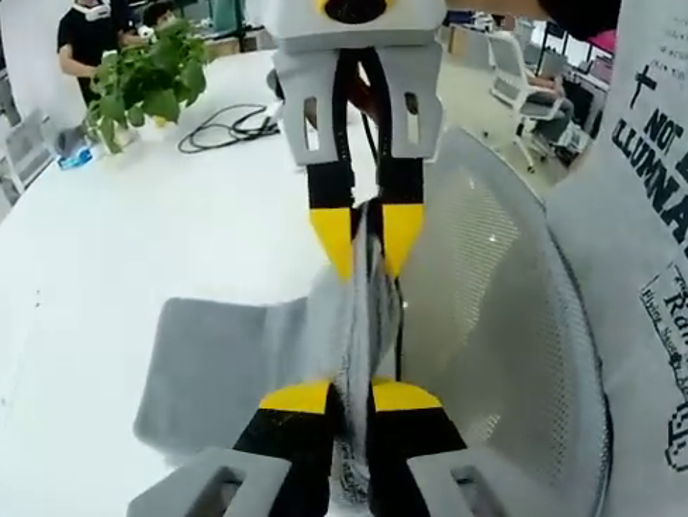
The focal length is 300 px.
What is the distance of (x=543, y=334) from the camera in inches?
6.93

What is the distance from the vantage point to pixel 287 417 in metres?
0.08

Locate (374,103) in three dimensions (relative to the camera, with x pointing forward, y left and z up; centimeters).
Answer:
(14.7, -1.6, 8.5)

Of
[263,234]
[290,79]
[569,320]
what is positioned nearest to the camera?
[290,79]

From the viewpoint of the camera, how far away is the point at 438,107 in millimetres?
131

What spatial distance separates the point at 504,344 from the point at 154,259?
18.03 inches

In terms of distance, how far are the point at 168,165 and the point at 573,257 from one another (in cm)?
71.0

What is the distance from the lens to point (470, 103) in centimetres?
281.5

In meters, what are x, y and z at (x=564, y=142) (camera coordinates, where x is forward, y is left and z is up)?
(1.990, -1.980, 1.023)

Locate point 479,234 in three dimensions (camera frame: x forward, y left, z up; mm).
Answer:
(277, -135, 23)

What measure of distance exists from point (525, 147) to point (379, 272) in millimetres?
2700

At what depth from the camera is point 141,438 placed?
0.727 ft

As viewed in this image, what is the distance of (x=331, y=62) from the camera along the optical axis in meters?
0.13

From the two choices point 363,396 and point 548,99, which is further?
point 548,99

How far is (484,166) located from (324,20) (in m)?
0.25

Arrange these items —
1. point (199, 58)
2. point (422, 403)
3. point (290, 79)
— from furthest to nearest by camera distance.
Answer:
point (199, 58) > point (290, 79) > point (422, 403)

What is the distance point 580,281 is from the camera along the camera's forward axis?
0.506 ft

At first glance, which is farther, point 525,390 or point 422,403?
point 525,390

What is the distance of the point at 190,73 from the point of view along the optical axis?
20.48 inches

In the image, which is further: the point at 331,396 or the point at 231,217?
the point at 231,217

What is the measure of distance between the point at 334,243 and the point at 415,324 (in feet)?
0.64

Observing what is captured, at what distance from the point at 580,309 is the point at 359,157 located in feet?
1.59

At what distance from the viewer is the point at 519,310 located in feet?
0.69
